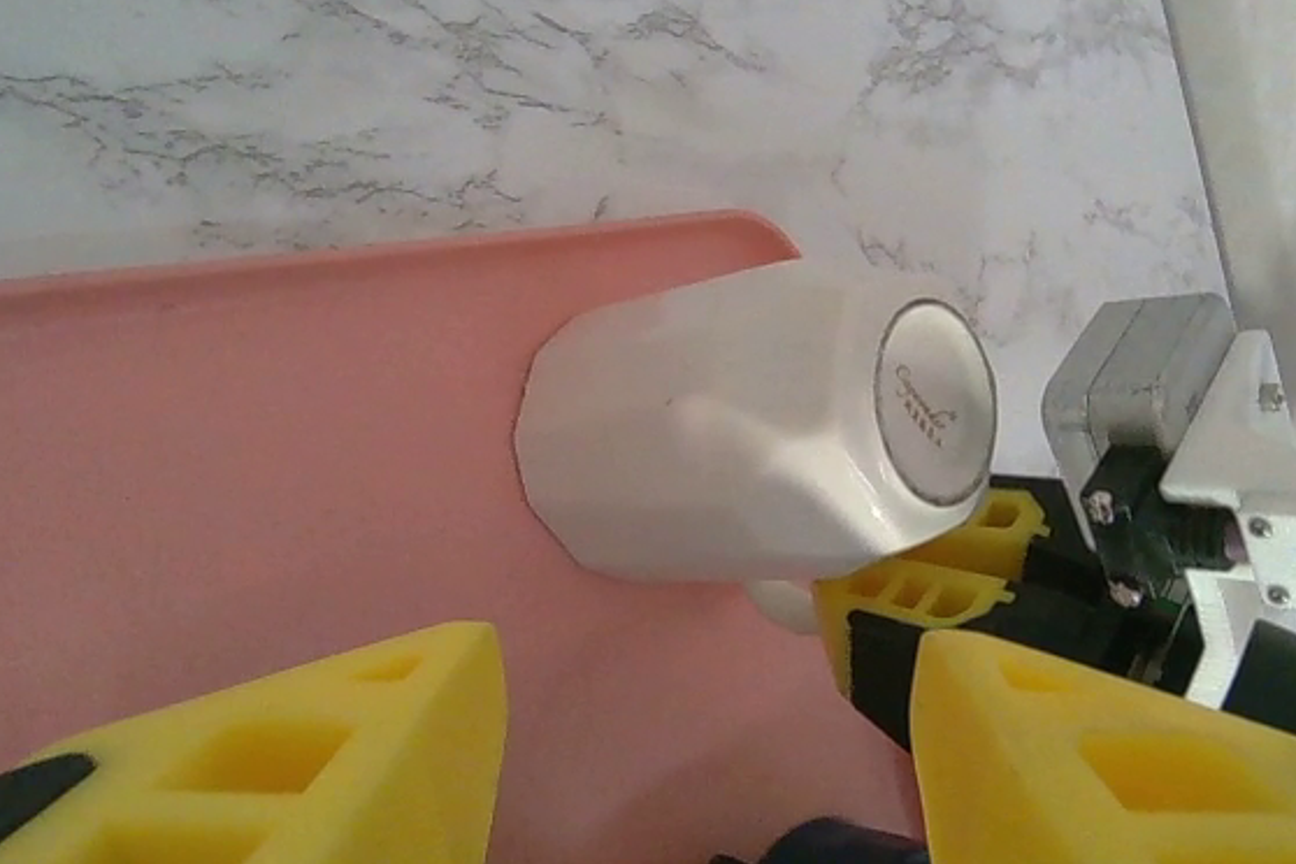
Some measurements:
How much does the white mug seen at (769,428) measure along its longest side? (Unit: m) 0.124
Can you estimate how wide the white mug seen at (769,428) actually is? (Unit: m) 0.077
